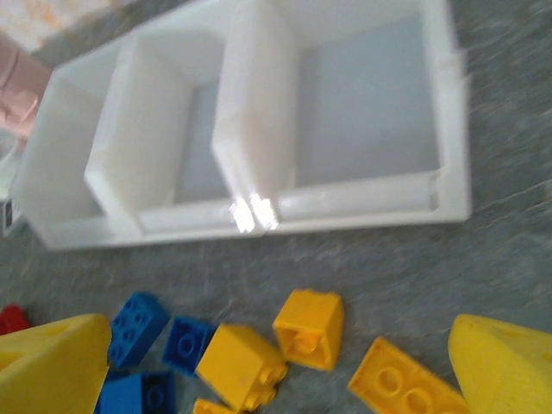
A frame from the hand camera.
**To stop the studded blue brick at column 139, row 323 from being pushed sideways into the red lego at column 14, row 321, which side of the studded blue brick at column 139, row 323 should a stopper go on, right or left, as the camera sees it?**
Left.

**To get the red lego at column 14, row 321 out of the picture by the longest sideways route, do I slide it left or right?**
Right.

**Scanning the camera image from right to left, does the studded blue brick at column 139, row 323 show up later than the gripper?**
Yes.

